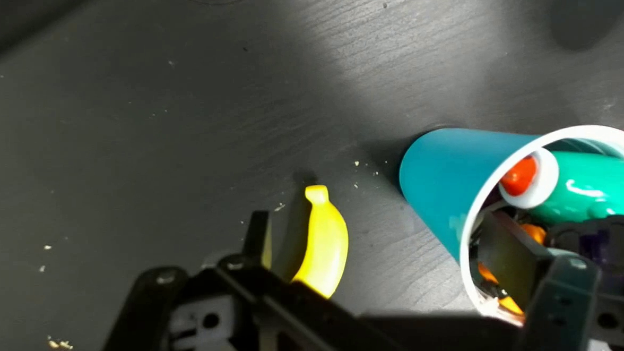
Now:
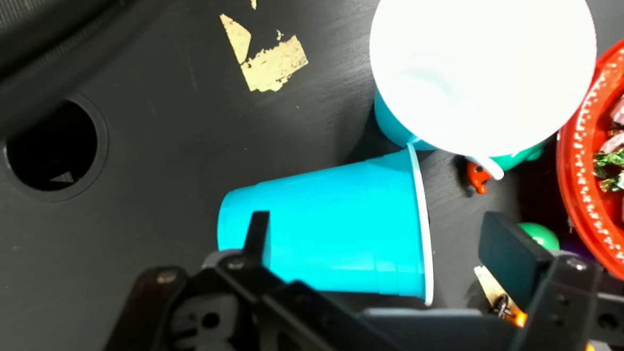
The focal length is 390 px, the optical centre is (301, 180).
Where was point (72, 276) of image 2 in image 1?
[250, 103]
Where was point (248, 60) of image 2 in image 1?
out of view
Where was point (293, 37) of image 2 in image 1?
out of view
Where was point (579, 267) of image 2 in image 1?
on the gripper
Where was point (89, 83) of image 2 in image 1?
out of view
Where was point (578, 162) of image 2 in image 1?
out of view
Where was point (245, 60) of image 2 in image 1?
out of view
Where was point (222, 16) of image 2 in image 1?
out of view
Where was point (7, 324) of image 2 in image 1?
[174, 156]
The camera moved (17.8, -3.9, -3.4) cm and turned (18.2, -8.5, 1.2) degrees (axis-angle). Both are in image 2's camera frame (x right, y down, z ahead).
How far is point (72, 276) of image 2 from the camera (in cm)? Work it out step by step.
In image 1: (250, 103)
Lens distortion: small
Corrected for the turn = (250, 103) rotated by (-18.2, 8.5, -1.2) degrees = (309, 229)
Shift in x = 309 - 72 = 237 px
Pixels from centre = 309 - 301 = 8 px
Depth = (focal length * move right - pixels from centre * move ahead) / shift = (390 * 17.8 - 8 * (-3.4)) / 237 = (6942 - (-27.2)) / 237 = 6969.2 / 237 = 29.4 cm
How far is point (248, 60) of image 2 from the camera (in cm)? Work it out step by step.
In image 1: out of view, so can't triangulate
Depth: about 29.5 cm
